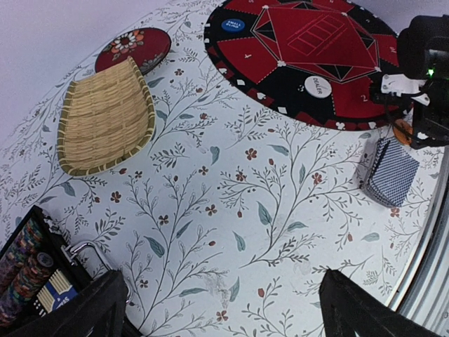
What's the lateral misalignment of the orange disc relative to the jaws? Give it in centimetres.
Answer: Right by 28.8 centimeters
Relative to the hand, does the woven bamboo tray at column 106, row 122 fall on the left or right?
Answer: Left
Along the approach axis only, how far from the fingertips to the orange disc? Give it in centimetres.
Answer: 23.8 centimeters
